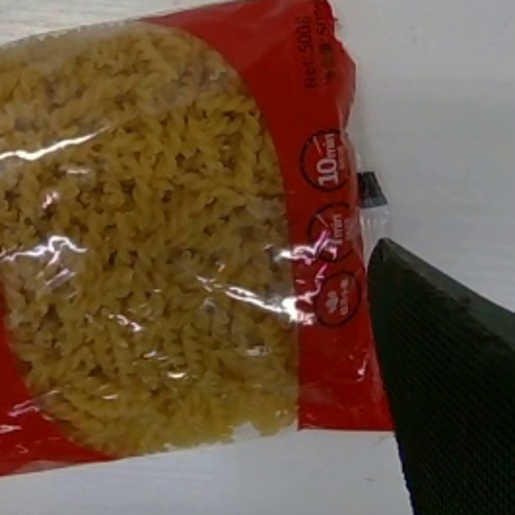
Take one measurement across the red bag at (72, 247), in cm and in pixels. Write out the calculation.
True span: about 16.0 cm
Endpoints: (43, 36), (102, 460)
Span in the image = sqrt((102 - 43)^2 + (460 - 36)^2) = 428 px
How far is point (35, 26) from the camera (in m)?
0.300
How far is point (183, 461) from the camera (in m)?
0.314
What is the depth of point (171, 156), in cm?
26.0
